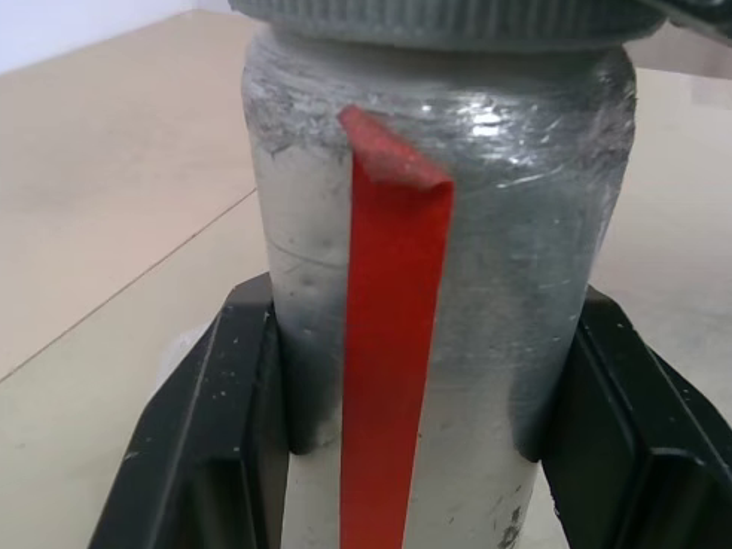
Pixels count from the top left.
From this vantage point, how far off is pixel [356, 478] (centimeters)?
7.5
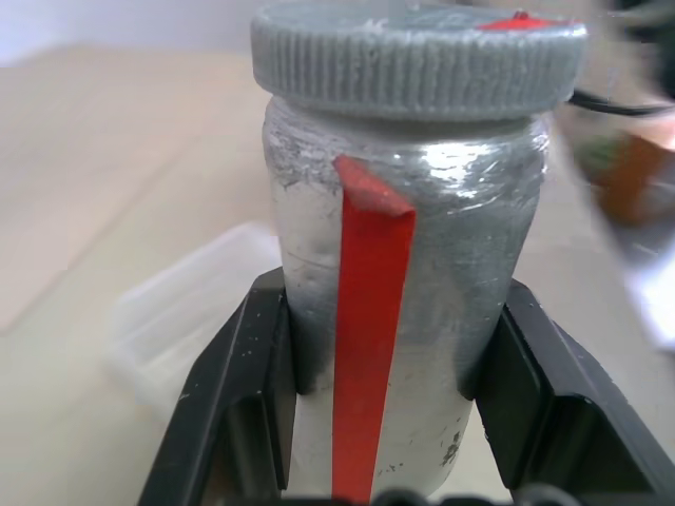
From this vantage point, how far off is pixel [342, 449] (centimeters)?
8.0
